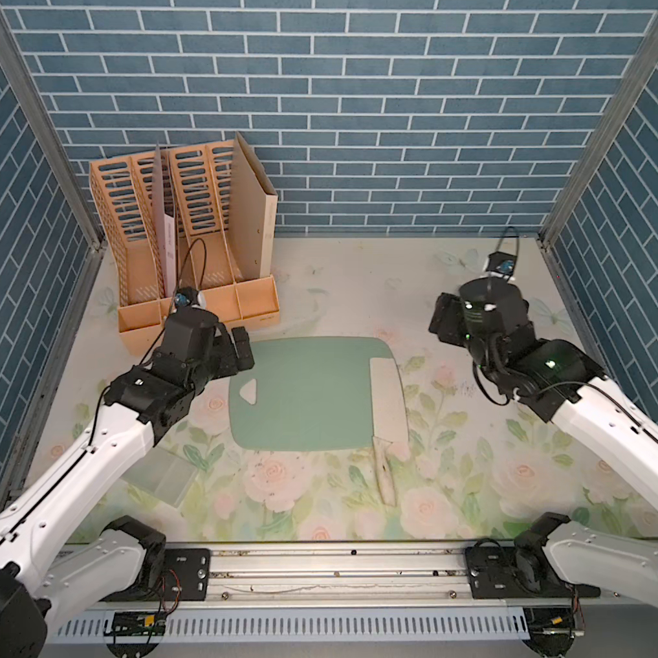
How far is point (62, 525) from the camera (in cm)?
44.3
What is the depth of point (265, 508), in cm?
82.0
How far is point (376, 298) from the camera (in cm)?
116.3
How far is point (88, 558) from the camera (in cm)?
56.2
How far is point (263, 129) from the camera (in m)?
1.03
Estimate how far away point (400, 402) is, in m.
0.94
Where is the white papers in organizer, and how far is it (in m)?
(165, 225), 0.861 m
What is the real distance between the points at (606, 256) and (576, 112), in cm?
31.8
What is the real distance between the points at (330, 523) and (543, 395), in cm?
46.7
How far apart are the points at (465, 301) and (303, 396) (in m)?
0.47
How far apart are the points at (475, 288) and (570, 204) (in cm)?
77.2
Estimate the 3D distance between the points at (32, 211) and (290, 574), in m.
0.85
